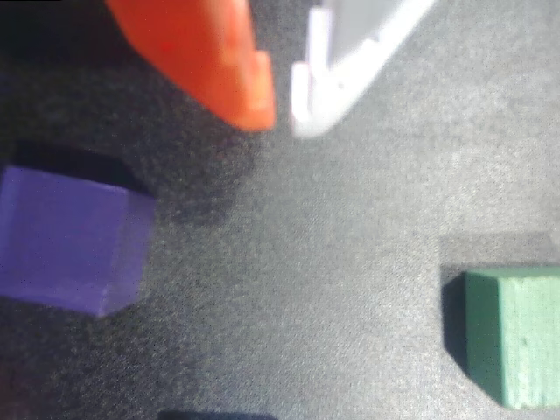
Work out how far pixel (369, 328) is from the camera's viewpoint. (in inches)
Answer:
The depth is 6 inches.
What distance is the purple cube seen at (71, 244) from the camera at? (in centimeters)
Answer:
12 centimeters or so.
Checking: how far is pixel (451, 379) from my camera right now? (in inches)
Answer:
Estimated at 6 inches.
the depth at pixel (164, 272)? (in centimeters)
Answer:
The depth is 15 centimeters.
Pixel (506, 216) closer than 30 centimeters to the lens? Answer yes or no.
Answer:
yes
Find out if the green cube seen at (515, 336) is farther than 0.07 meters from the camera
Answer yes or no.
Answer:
yes
